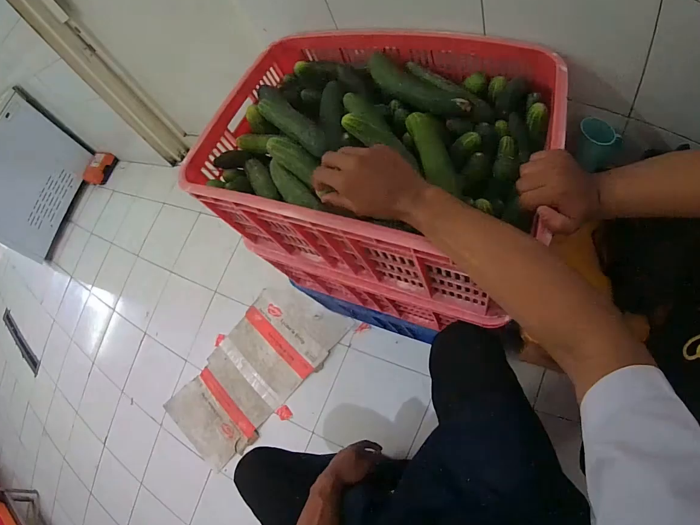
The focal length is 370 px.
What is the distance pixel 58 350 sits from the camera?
1.602 metres

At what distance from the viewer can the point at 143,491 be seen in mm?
1127

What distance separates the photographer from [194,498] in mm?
1067

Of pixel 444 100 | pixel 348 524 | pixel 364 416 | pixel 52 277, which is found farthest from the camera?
pixel 52 277

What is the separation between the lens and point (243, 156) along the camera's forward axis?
72.7 centimetres

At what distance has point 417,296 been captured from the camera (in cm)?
65.5

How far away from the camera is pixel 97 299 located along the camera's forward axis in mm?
1630

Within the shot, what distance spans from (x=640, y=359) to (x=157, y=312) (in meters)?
1.624

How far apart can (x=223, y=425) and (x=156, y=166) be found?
1.461 meters

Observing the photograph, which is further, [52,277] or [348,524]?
[52,277]

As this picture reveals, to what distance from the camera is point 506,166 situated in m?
0.534

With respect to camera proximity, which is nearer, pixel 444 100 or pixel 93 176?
pixel 444 100

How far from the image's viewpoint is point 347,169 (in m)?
0.433

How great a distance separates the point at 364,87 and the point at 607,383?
60.4 centimetres

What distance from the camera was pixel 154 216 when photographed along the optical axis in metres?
1.674

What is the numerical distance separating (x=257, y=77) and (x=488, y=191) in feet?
1.686

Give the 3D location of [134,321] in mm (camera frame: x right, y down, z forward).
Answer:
(-979, 264, 1468)

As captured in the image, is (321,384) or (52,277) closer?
(321,384)

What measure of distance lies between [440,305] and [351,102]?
15.30 inches

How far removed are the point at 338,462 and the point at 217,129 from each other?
0.656 metres

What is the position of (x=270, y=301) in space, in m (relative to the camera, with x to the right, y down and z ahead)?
(-0.286, 0.139, 1.312)

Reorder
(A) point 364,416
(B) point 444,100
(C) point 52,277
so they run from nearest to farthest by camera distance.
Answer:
(B) point 444,100 < (A) point 364,416 < (C) point 52,277

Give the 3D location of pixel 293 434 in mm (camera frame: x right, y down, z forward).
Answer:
(-178, 545, 1077)
